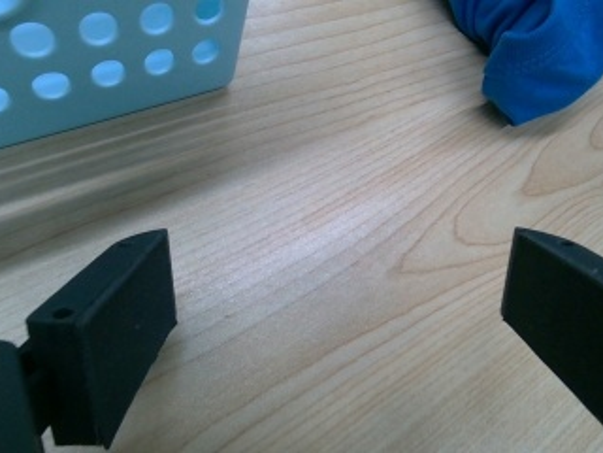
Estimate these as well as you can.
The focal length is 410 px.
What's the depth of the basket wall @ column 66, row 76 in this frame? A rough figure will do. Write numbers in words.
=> one hundred eight millimetres
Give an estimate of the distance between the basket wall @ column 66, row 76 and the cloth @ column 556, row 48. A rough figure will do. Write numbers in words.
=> one hundred sixty-four millimetres
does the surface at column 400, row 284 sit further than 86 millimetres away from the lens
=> yep
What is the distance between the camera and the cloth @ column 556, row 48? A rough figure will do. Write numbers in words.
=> one hundred fifty millimetres
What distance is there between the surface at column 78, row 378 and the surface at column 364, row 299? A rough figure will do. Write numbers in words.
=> eighty-seven millimetres
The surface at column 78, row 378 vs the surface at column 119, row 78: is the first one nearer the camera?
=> yep
